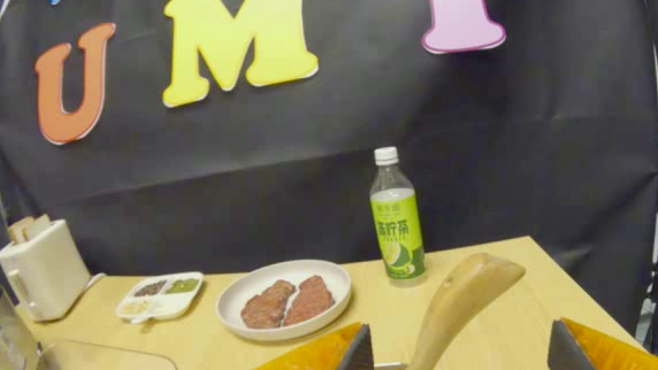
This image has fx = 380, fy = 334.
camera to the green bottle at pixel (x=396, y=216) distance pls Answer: 46.7 cm
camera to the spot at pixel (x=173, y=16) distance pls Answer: 69.6 cm
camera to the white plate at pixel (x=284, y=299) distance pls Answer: 50.5 cm
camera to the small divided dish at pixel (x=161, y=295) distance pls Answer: 56.8 cm
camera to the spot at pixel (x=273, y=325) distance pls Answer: 43.3 cm
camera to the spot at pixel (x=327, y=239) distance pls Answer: 74.7 cm
